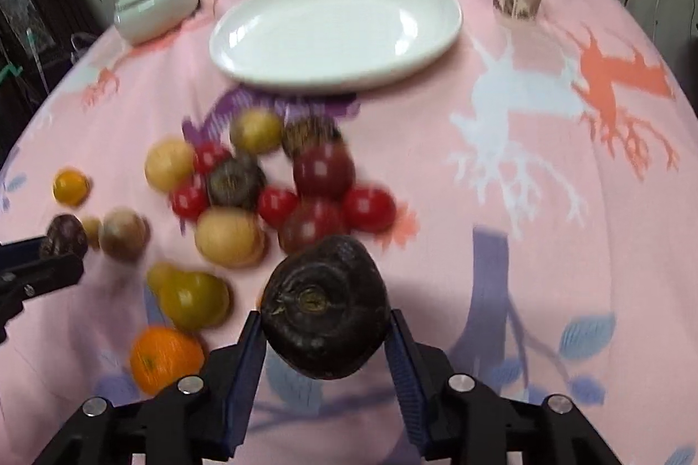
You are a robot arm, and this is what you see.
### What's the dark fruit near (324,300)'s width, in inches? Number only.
1.7

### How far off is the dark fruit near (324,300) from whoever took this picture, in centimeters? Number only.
10.7

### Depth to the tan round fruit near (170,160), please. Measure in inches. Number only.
9.2

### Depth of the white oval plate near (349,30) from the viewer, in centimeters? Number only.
30.7

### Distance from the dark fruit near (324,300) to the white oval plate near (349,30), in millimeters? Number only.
307

